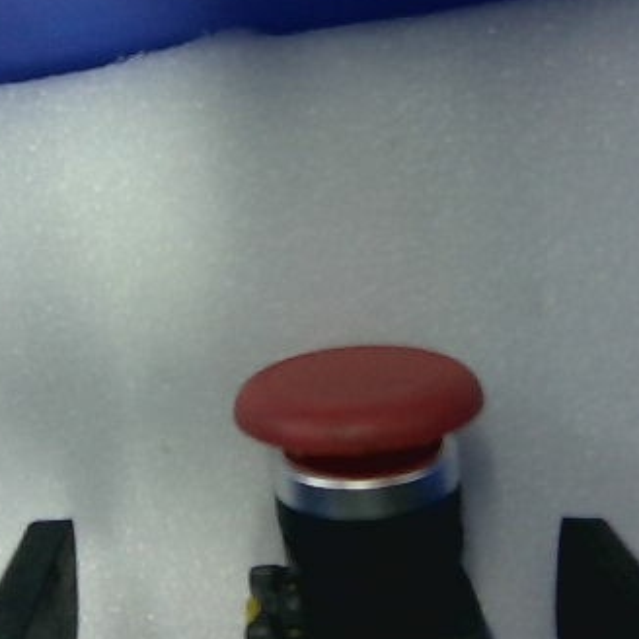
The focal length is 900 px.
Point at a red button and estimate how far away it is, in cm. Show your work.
Position in the image: (349, 410)
Opposite edges: (236, 411), (478, 411)
Apparent span = 478 − 236 = 242 px
Actual span ≈ 3.6 cm
Depth = focal length × actual span ÷ apparent span = 900 × 3.6 ÷ 242 = 13.4 cm
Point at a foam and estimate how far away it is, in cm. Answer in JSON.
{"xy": [59, 263], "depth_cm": 16.2}
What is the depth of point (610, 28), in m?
0.154
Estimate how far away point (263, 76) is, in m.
0.158
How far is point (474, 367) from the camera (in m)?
0.161
